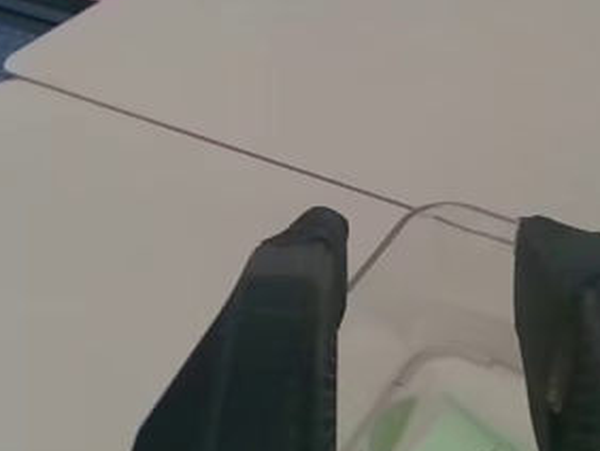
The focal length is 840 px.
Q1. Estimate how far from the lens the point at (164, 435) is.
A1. 67 mm.

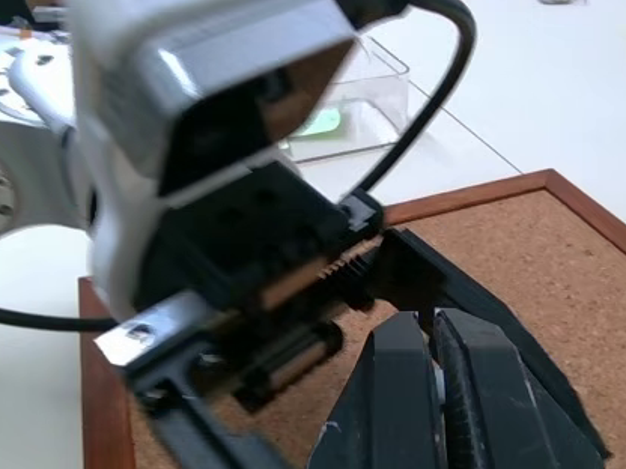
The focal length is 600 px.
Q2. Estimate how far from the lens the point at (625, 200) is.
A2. 360 mm.

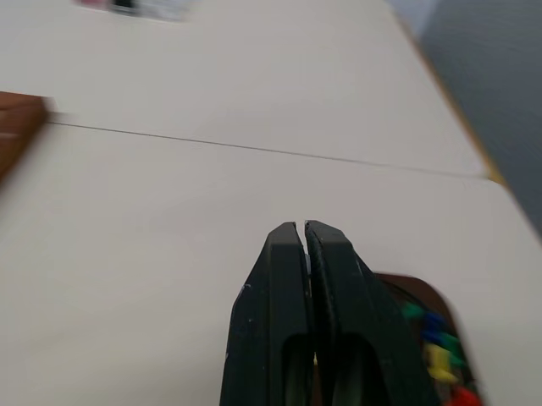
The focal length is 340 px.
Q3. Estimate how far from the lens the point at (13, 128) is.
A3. 202 mm.

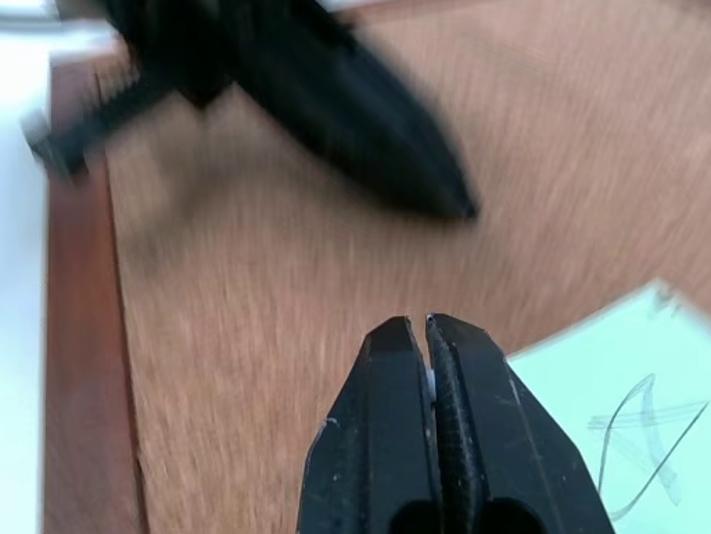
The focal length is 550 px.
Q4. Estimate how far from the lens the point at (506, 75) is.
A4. 209 mm.

